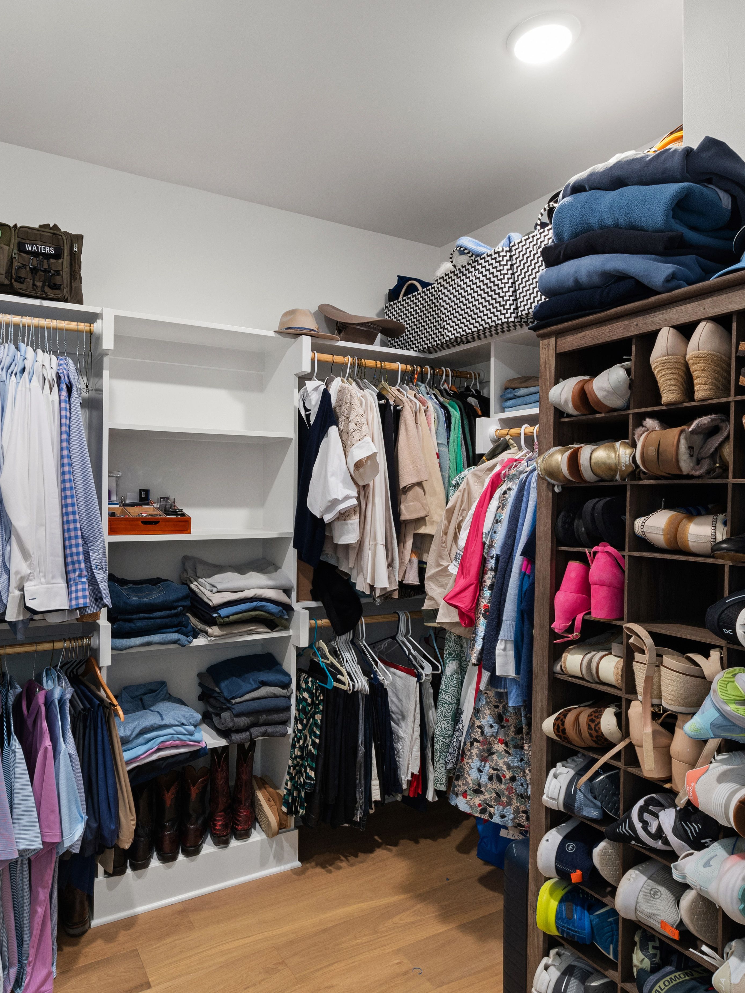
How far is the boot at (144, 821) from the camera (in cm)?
234.8
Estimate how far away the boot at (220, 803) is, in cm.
249.4
